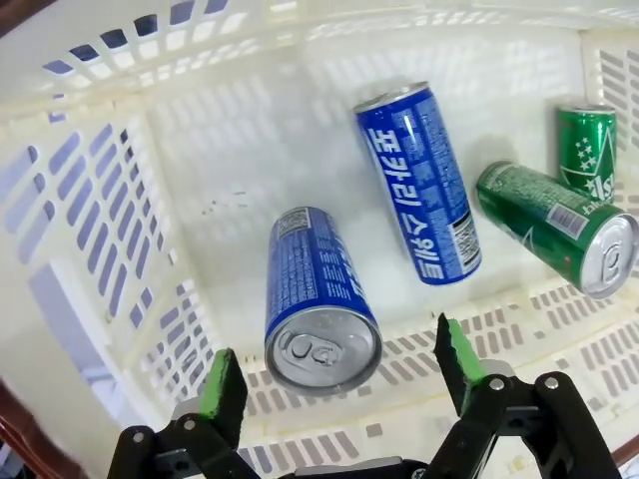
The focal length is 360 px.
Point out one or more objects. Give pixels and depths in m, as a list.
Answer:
- blue can (318,300): 0.137 m

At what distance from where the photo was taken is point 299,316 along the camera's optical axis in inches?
5.25

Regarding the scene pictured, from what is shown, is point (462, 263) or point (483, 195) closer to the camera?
point (462, 263)

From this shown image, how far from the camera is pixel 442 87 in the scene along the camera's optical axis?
0.231 meters

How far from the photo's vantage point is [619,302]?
242 mm

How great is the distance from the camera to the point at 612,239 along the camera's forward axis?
0.143 meters

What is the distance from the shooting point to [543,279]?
12.09 inches

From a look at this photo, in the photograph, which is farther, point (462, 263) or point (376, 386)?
point (376, 386)

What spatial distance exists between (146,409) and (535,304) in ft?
1.016

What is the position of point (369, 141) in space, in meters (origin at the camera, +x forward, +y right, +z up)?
(0.206, 0.030, 0.062)

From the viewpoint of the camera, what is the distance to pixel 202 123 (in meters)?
0.228

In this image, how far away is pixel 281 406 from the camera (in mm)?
252

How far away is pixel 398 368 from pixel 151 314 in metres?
0.182

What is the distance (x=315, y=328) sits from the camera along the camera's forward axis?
0.135m

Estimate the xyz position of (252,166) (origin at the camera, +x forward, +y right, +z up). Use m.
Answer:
(0.244, -0.047, 0.056)

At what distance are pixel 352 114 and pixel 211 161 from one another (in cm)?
10.3

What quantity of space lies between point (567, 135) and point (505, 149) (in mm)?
55

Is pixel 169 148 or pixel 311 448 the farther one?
pixel 169 148
